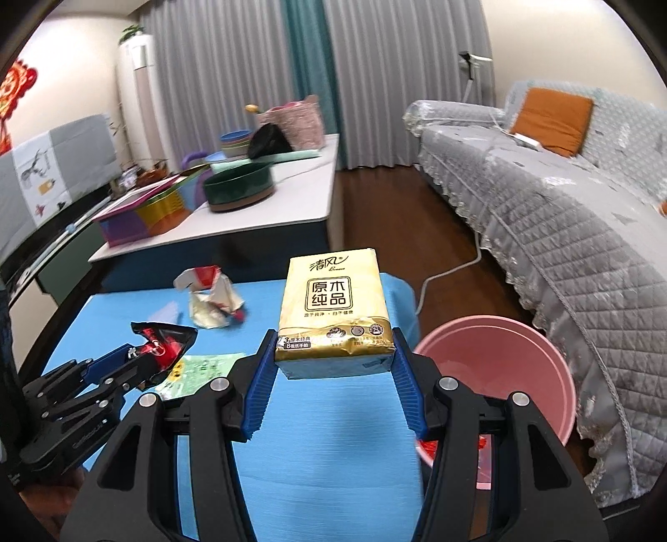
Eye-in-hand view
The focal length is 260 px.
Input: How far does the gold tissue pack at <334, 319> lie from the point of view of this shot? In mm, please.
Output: 117 mm.
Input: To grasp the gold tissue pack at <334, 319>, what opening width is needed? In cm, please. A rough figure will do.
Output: 5 cm.
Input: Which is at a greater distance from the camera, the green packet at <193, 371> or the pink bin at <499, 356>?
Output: The pink bin.
